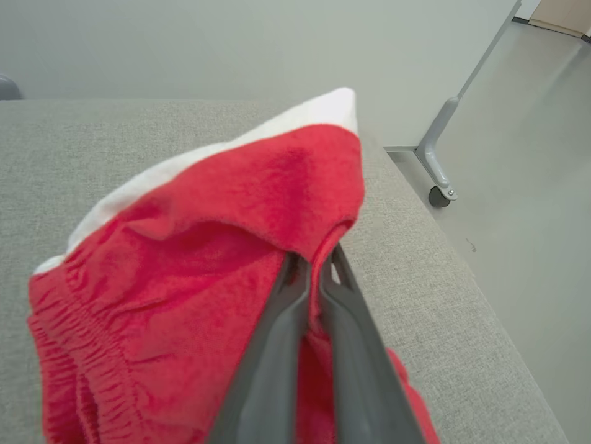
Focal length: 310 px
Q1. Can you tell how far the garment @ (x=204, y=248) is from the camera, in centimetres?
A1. The garment @ (x=204, y=248) sits about 11.5 centimetres away.

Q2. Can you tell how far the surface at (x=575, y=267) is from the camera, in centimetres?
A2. The surface at (x=575, y=267) sits about 81.1 centimetres away.

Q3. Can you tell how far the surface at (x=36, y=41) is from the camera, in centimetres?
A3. The surface at (x=36, y=41) sits about 46.2 centimetres away.

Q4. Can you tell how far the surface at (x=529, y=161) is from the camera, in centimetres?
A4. The surface at (x=529, y=161) sits about 106.6 centimetres away.

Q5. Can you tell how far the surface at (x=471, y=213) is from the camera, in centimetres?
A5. The surface at (x=471, y=213) sits about 88.2 centimetres away.

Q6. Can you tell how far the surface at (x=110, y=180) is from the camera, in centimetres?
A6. The surface at (x=110, y=180) sits about 23.3 centimetres away.

